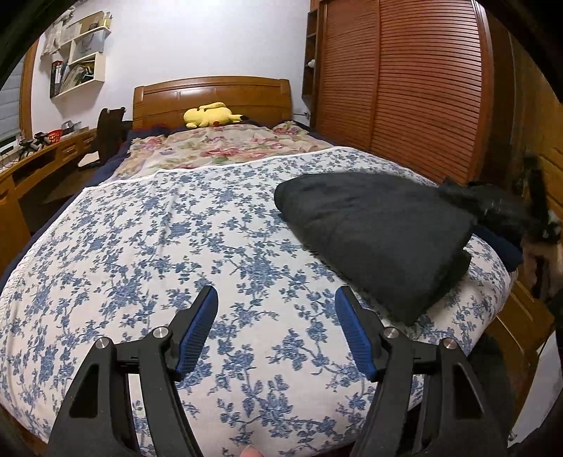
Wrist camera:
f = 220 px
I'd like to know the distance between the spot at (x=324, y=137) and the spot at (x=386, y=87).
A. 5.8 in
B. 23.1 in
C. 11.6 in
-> B
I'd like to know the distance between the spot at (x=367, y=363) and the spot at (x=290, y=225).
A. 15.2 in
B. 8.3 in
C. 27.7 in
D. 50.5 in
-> A
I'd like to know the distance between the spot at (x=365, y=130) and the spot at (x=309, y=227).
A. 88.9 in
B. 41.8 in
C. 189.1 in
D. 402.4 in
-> B
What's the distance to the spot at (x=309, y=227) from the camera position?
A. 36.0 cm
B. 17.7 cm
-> A
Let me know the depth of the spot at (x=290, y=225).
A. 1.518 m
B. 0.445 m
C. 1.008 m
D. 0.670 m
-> B
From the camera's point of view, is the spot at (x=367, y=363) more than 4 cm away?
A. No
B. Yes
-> B
